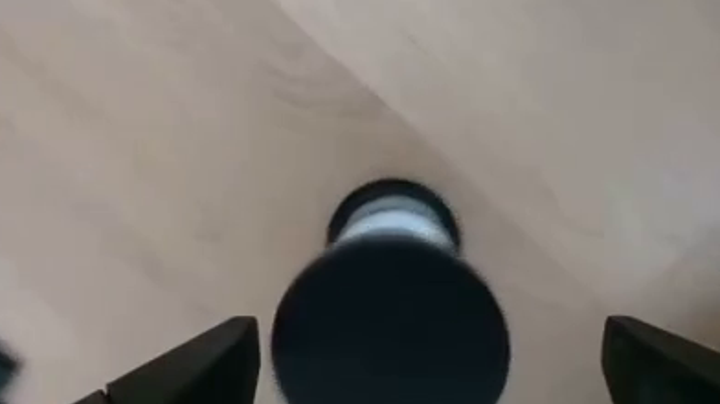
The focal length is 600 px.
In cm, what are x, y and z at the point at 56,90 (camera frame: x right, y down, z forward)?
(-10.7, -3.9, 21.4)

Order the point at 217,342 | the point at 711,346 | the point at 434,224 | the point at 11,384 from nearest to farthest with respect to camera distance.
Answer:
the point at 217,342 → the point at 434,224 → the point at 711,346 → the point at 11,384

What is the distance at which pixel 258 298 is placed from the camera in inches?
8.68

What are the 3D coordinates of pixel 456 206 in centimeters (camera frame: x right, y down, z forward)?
(3.4, 0.2, 21.0)

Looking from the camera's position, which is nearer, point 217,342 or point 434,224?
point 217,342

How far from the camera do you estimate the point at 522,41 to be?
0.201 meters

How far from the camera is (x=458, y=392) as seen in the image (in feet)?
0.397

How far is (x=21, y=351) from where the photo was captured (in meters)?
0.231

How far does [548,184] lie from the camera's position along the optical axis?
207mm

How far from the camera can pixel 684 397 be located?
8.1cm

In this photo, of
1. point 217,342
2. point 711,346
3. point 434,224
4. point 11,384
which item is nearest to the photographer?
point 217,342

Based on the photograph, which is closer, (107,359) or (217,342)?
(217,342)

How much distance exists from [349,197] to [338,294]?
94 mm

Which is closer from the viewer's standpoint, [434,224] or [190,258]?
[434,224]

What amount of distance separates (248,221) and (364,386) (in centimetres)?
10.7

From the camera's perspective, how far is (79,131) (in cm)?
21.5

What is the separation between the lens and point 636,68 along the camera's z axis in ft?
0.655

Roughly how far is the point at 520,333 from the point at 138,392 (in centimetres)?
16.9

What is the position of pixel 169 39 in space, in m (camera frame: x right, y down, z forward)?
(-0.065, -0.055, 0.208)

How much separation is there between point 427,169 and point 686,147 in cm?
8.9

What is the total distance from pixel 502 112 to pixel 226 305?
122 millimetres

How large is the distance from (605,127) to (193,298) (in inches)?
6.29

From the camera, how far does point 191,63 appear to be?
0.209m
